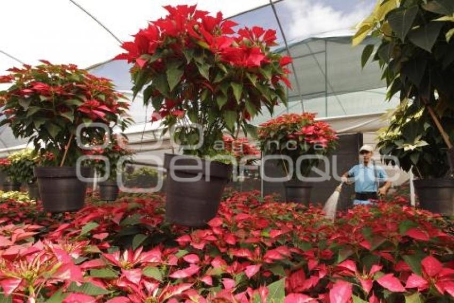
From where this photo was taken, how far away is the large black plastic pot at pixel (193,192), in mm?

1883 mm.

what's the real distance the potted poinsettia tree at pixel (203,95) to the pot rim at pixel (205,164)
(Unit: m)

0.291 m.

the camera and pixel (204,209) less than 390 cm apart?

Yes.

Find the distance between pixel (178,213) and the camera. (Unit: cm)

188.1 cm.

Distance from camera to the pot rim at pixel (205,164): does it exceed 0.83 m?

Yes.

